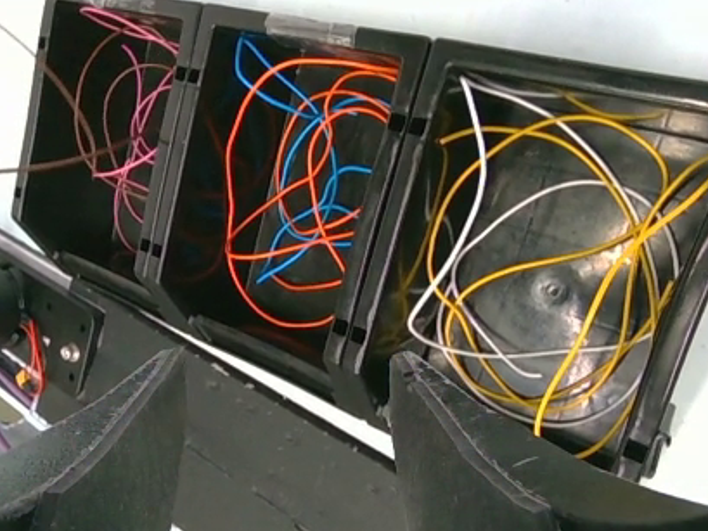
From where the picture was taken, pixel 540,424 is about three hundred twenty-seven millimetres away.
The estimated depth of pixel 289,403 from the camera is four hundred two millimetres.
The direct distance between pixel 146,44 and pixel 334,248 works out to one hundred ninety-two millimetres.
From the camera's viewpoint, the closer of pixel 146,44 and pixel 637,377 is pixel 637,377.
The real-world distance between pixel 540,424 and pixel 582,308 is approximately fifty-eight millimetres.
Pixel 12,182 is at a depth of five hundred twenty-three millimetres.
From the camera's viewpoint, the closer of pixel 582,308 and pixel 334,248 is pixel 582,308.
